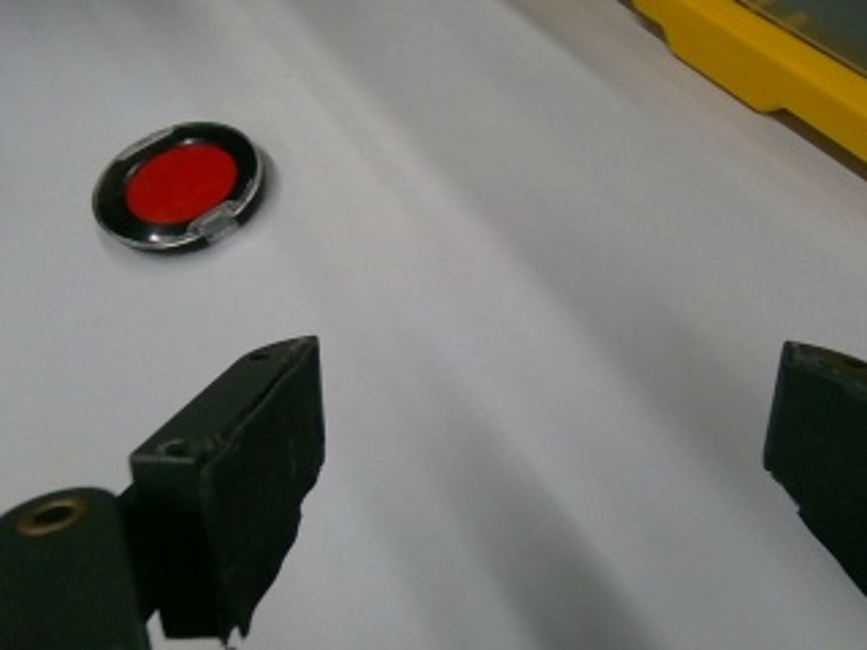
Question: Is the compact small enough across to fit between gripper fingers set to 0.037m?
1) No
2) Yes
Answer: 1

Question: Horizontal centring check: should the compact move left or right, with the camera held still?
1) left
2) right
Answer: 2

